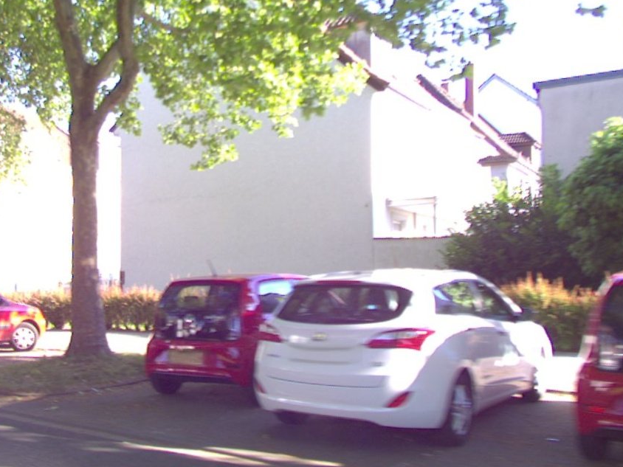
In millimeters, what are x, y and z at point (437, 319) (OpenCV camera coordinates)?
(1012, 698, 6358)

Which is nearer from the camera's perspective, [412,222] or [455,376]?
[455,376]

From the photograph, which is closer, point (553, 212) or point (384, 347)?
point (384, 347)

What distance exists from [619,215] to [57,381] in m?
11.1

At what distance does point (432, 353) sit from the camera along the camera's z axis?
19.9 ft

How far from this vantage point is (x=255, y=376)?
664 cm

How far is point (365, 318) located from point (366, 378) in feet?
3.24

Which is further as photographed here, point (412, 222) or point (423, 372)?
point (412, 222)

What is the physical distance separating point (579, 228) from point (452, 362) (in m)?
10.4

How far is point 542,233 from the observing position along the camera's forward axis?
1891 centimetres

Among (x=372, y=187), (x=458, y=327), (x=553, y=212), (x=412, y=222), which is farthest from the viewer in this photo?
(x=412, y=222)

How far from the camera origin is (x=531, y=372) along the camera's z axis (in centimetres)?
829

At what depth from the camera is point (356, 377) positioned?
594cm

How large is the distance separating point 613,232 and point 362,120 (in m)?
8.81

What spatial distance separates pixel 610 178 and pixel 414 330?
9836 millimetres

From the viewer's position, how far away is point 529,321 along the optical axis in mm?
8252

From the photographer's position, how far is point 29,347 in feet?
46.7

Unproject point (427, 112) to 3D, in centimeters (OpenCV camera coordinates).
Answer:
(371, -391, 2590)

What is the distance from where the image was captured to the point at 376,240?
2243 cm

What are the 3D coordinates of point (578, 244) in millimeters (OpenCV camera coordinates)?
(5364, 254, 16377)

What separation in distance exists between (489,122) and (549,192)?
106ft

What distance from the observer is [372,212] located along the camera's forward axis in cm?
2257

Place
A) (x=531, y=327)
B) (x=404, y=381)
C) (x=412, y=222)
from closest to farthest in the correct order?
(x=404, y=381) < (x=531, y=327) < (x=412, y=222)
